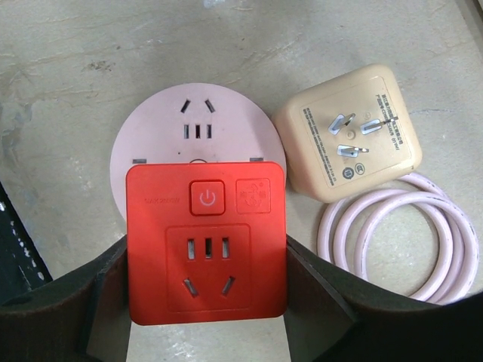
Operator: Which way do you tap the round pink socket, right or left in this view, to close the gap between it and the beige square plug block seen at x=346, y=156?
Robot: right
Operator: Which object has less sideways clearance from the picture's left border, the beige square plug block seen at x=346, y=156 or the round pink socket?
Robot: the round pink socket
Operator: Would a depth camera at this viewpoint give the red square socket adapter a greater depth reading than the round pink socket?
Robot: no
